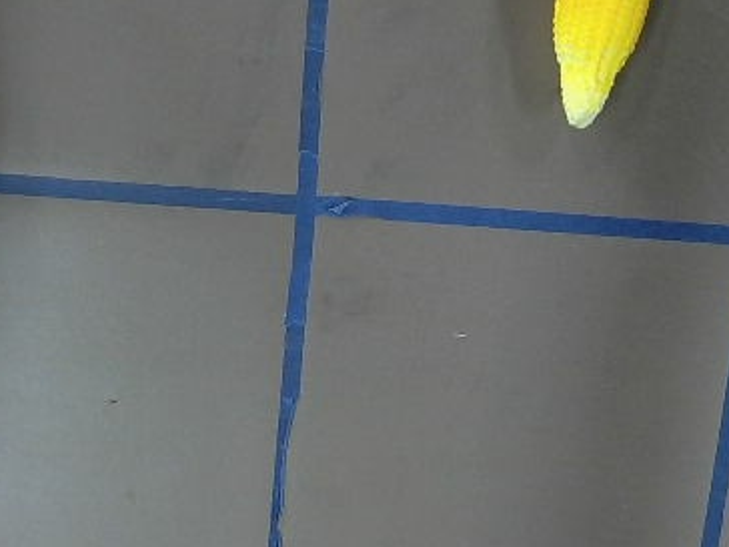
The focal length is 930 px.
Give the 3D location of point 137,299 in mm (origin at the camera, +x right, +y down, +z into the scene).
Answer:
(-117, 13, 474)

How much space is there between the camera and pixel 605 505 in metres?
0.509

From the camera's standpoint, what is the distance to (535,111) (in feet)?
1.591

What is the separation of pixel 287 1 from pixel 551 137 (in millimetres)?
149

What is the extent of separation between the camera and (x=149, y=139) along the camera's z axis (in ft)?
1.534

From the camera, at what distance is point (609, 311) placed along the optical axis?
1.636 feet

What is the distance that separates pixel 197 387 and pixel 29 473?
0.102 metres

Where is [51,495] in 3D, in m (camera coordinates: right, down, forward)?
(-0.167, 0.119, 0.480)

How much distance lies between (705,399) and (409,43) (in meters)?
0.245

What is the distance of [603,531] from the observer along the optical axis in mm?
510

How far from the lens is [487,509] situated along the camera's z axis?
0.503 meters

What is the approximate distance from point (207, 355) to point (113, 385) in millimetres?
52

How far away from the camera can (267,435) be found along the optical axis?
0.488 metres

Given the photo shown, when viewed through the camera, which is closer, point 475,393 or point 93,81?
point 93,81

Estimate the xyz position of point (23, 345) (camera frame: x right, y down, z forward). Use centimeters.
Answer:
(-17.7, 3.7, 47.1)

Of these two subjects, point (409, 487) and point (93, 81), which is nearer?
point (93, 81)

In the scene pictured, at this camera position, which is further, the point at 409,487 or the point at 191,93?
the point at 409,487

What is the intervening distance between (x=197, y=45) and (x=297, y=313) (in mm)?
143

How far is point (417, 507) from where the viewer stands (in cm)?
49.9

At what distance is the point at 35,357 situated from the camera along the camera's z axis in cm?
47.2

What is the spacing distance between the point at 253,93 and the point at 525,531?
27.5cm
